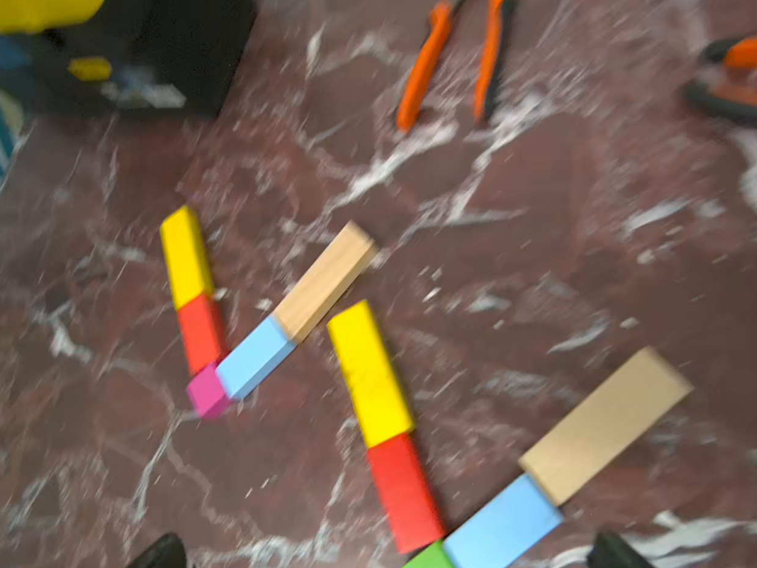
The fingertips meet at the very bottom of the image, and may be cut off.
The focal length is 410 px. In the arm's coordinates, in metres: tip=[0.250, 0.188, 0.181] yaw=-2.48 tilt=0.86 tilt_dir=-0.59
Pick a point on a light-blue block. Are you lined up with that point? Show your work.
Light-blue block: at (518, 516)
Where the gripper would land if it went straight down: (481, 505)
Gap right in the picture ≈ 0.021 m
Gap up in the picture ≈ -0.005 m
Picture right, in the arm's axes = (cos(yaw), sin(yaw)) = (cos(-2.48), sin(-2.48)) = (-0.789, -0.614)
Picture up, in the arm's axes = (-sin(yaw), cos(yaw)) = (0.614, -0.789)
Move = gap right · picture right + gap up · picture up = 0.021 · (-0.789, -0.614) + (-0.005) · (0.614, -0.789) = (-0.020, -0.009) m
Target = tip + move = (0.250, 0.188) + (-0.020, -0.009) = (0.230, 0.179) m
Distance to move = √((-0.020)² + (-0.009)²) = 0.022 m
Lined up (within 0.02 m)? 0.022 ≥ 0.02, so no
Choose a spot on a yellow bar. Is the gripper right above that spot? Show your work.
Yellow bar: at (377, 394)
Where the gripper would land if it went straight down: (481, 505)
Gap right in the picture ≈ -0.063 m
Gap up in the picture ≈ 0.062 m
Picture right, in the arm's axes = (cos(yaw), sin(yaw)) = (cos(-2.48), sin(-2.48)) = (-0.789, -0.614)
Picture up, in the arm's axes = (-sin(yaw), cos(yaw)) = (0.614, -0.789)
Move = gap right · picture right + gap up · picture up = -0.063 · (-0.789, -0.614) + 0.062 · (0.614, -0.789) = (0.088, -0.010) m
Target = tip + move = (0.250, 0.188) + (0.088, -0.010) = (0.338, 0.178) m
Distance to move = √(0.088² + (-0.010)²) = 0.089 m
Lined up (within 0.02 m)? 0.089 ≥ 0.02, so no
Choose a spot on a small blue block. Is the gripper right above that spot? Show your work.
Small blue block: at (267, 346)
Where the gripper would land if it went straight down: (481, 505)
Gap right in the picture ≈ -0.153 m
Gap up in the picture ≈ 0.100 m
Picture right, in the arm's axes = (cos(yaw), sin(yaw)) = (cos(-2.48), sin(-2.48)) = (-0.789, -0.614)
Picture up, in the arm's axes = (-sin(yaw), cos(yaw)) = (0.614, -0.789)
Move = gap right · picture right + gap up · picture up = -0.153 · (-0.789, -0.614) + 0.100 · (0.614, -0.789) = (0.182, 0.015) m
Target = tip + move = (0.250, 0.188) + (0.182, 0.015) = (0.432, 0.203) m
Distance to move = √(0.182² + 0.015²) = 0.183 m
Lined up (within 0.02 m)? 0.183 ≥ 0.02, so no
